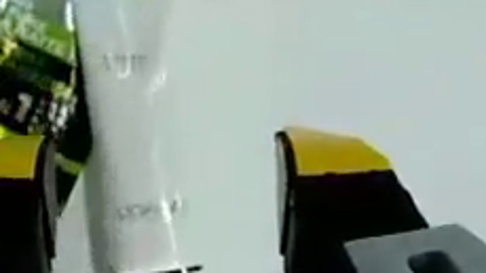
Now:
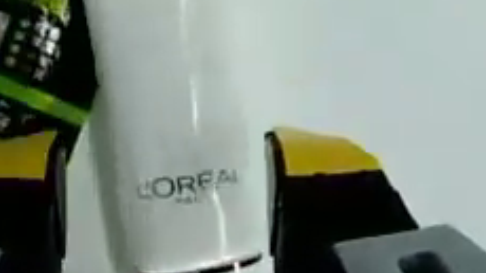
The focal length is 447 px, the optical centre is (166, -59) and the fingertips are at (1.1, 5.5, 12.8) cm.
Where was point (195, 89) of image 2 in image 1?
[157, 149]
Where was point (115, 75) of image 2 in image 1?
[105, 141]
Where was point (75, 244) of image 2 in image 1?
[63, 253]
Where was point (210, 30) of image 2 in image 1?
[171, 123]
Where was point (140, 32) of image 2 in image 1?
[123, 115]
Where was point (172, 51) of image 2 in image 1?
[144, 129]
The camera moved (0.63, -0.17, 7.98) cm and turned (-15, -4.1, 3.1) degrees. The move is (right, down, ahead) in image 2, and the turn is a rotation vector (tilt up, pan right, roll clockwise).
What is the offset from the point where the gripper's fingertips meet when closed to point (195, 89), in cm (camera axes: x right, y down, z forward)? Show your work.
In image 1: (157, 149)
Lens distortion: too large to triangulate
Estimated depth ≈ 14.7 cm
Right of the camera ≈ 1.0 cm
Down from the camera ≈ 5.1 cm
Offset = (right, down, depth) - fingertips = (1.0, 5.1, 14.7) - (1.1, 5.5, 12.8) = (-0.1, -0.4, 1.9) cm
Between the fingers? no
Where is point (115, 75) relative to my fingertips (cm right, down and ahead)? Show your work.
In image 1: (105, 141)
Lens distortion: too large to triangulate
Estimated depth ≈ 14.2 cm
Right of the camera ≈ -1.7 cm
Down from the camera ≈ 4.4 cm
Offset = (right, down, depth) - fingertips = (-1.7, 4.4, 14.2) - (1.1, 5.5, 12.8) = (-2.8, -1.1, 1.4) cm
Between the fingers? maybe
